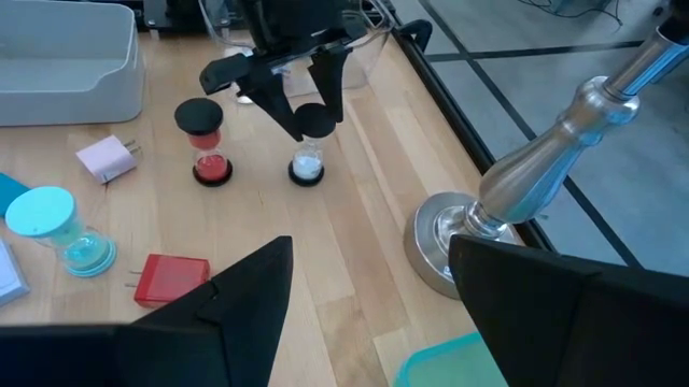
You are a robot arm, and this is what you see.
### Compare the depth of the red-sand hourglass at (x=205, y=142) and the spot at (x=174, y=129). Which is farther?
the spot at (x=174, y=129)

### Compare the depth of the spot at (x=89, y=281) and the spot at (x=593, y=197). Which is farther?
the spot at (x=593, y=197)

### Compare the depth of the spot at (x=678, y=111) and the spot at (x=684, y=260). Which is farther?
the spot at (x=678, y=111)

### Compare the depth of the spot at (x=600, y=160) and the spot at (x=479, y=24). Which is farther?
the spot at (x=479, y=24)

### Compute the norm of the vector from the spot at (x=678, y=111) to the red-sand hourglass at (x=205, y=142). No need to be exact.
10 ft

